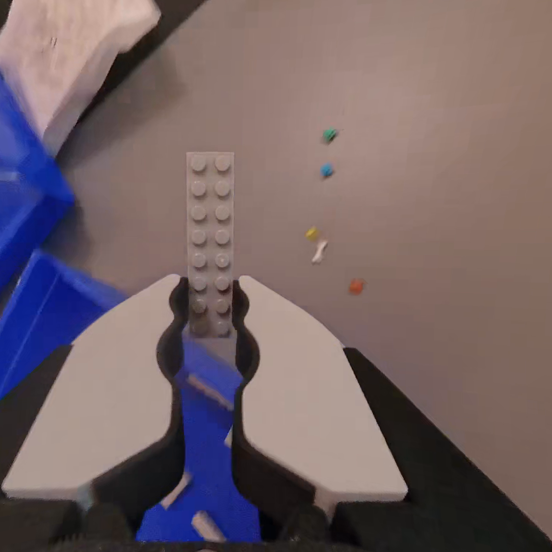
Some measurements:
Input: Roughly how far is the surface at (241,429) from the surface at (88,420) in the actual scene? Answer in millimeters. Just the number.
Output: 29
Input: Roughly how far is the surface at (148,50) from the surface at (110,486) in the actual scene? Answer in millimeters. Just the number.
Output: 438
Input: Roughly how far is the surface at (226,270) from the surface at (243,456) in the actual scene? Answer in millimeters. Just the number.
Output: 77
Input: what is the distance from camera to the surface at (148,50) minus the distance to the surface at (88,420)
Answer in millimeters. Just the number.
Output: 328
